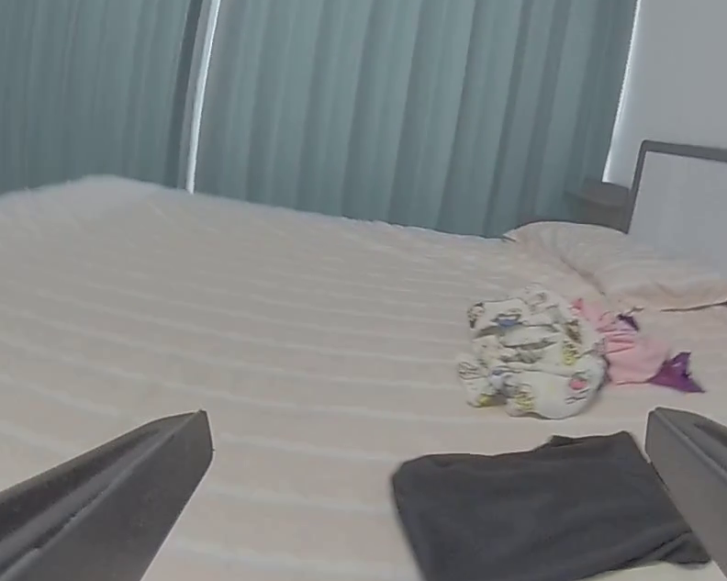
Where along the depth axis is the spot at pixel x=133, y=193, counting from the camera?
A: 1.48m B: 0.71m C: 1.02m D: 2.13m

A

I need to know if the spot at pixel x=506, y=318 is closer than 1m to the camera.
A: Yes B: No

A

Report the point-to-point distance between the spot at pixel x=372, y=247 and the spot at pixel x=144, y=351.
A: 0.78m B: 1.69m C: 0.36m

A

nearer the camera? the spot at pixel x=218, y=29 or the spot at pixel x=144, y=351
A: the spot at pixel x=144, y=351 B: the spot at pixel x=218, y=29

A

